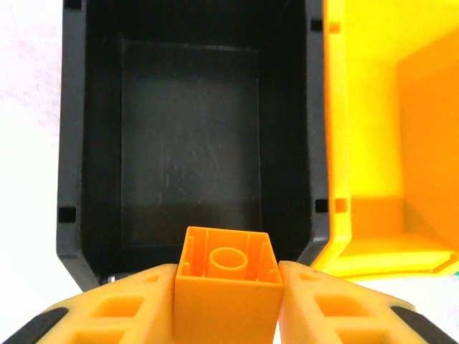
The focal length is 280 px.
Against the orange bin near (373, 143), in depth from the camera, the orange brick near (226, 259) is closer.
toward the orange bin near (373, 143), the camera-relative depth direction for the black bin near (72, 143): farther
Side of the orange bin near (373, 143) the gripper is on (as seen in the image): left
